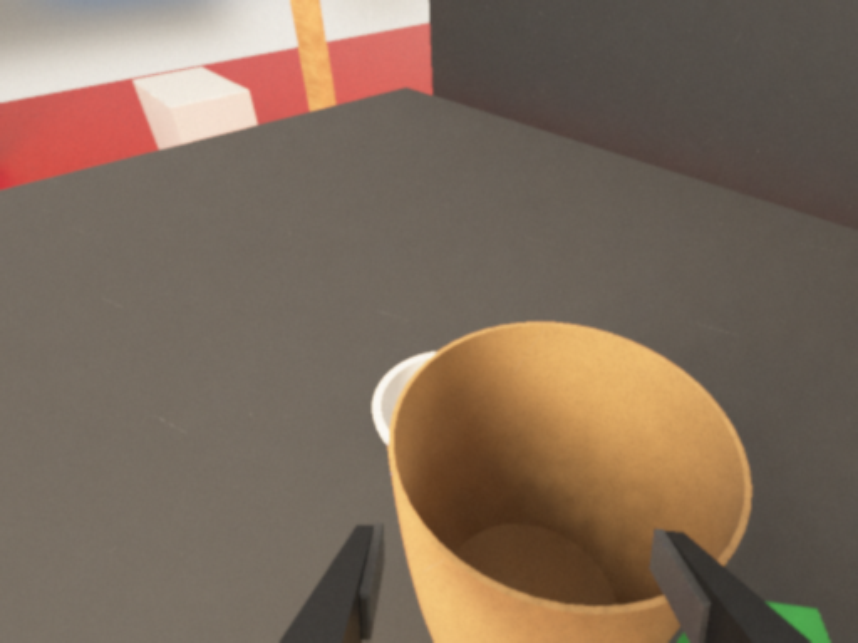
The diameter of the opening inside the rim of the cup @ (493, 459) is 89 mm.
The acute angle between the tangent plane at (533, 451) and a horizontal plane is 86 degrees.
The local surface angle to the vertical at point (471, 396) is 1 degree.
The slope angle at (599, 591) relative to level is 0 degrees.
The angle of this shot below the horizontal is 39 degrees.
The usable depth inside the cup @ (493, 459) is 115 mm.
